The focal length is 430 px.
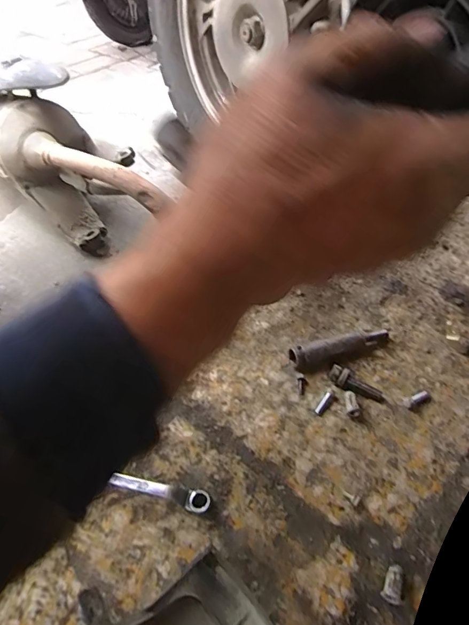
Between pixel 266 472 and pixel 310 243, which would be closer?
pixel 310 243

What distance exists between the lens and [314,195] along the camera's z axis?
0.406ft

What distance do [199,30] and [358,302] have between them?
0.414m

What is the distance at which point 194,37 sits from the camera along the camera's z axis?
0.570m

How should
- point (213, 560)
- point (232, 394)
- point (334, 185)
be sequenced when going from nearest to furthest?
point (334, 185) < point (213, 560) < point (232, 394)

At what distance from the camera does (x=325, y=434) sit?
1.300 feet

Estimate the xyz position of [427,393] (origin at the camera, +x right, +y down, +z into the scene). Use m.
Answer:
(0.196, 0.083, 0.432)

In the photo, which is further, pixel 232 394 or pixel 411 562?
pixel 232 394

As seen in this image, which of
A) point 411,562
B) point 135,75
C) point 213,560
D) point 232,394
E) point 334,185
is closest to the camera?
point 334,185

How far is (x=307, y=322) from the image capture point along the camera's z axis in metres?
0.491

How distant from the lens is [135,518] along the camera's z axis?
337 millimetres

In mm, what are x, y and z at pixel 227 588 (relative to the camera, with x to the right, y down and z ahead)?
(-5, 189, 291)

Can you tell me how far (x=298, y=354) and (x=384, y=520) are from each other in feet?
0.538

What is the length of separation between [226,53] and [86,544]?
1.752ft

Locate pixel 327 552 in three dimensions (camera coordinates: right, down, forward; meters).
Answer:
(0.072, 0.185, 0.328)

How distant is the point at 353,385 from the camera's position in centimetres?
42.3

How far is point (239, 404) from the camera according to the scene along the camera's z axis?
414mm

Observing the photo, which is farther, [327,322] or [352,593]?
[327,322]

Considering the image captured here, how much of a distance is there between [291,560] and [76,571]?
0.159 m

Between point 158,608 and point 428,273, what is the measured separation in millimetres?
486

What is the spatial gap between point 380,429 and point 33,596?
0.311 meters

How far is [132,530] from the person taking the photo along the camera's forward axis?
332 millimetres

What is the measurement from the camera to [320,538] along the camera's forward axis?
335 mm
